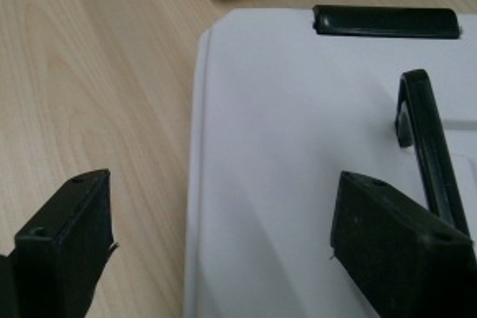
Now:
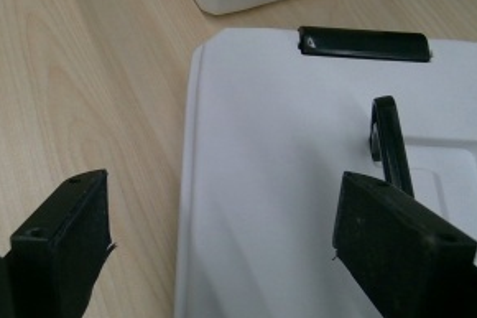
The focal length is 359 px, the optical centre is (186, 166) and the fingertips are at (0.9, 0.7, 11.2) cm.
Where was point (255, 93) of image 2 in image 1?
[267, 76]
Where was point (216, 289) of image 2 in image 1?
[225, 288]
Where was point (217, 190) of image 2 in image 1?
[226, 183]
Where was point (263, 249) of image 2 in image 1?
[278, 246]
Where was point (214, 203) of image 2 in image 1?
[223, 197]
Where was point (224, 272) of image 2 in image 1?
[233, 271]
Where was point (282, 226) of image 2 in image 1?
[297, 220]
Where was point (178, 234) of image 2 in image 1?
[186, 231]
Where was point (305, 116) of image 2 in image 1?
[322, 100]
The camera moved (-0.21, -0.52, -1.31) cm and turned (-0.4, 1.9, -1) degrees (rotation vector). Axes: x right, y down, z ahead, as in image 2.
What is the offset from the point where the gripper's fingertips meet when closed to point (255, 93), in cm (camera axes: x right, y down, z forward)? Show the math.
Match in image 1: (267, 76)
Lens distortion: small
Without the rotation = (267, 76) rotated by (0.4, -1.9, 1) degrees = (256, 75)
Parallax in y = 75 - 93 = -18 px
Pixels from centre = 75 - 166 = -91 px
Depth = (focal length * move down - pixels from centre * move ahead) / parallax = (359 * (-0.52) - (-91) * (-1.31)) / (-18) = (-186.68 - 119.21) / (-18) = -305.89 / (-18) = 17.0 cm
Right of the camera = (x - centre x) * depth / focal length = (255 - 186) * 17.0 / 359 = 3.3 cm
Down from the camera = (y - centre y) * depth / focal length = (93 - 166) * 17.0 / 359 = -3.5 cm
Offset = (right, down, depth) - fingertips = (3.3, -3.5, 17.0) - (0.9, 0.7, 11.2) = (2.4, -4.2, 5.8) cm
Would closing now pinch that exact spot? no
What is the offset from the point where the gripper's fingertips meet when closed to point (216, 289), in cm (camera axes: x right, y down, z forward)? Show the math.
Match in image 1: (225, 288)
Lens distortion: small
Without the rotation = (225, 288) rotated by (0.4, -1.9, 1) degrees = (211, 285)
Parallax in x = 211 - 216 = -5 px, too small to triangulate
Depth by eye: about 14.4 cm
Right of the camera = (x - centre x) * depth / focal length = (216 - 186) * 14.4 / 359 = 1.2 cm
Down from the camera = (y - centre y) * depth / focal length = (289 - 166) * 14.4 / 359 = 4.9 cm
Offset = (right, down, depth) - fingertips = (1.2, 4.9, 14.4) - (0.9, 0.7, 11.2) = (0.3, 4.2, 3.2) cm
Would closing now pinch that exact spot? no
